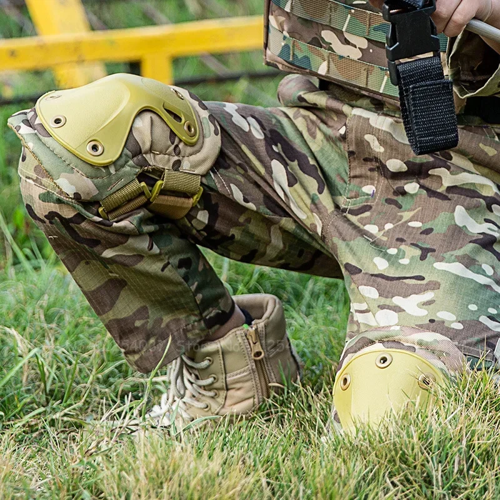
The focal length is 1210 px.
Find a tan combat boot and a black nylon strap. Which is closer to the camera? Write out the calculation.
Tan combat boot: at (232, 368), depth ≈ 120.2 cm
Black nylon strap: at (427, 105), depth ≈ 104.0 cm
Depths: 104.0 < 120.2
Closer: black nylon strap
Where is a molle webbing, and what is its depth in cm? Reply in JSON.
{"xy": [330, 64], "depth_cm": 119.4}
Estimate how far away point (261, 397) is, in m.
1.204
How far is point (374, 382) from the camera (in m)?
1.057
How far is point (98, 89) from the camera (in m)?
1.157
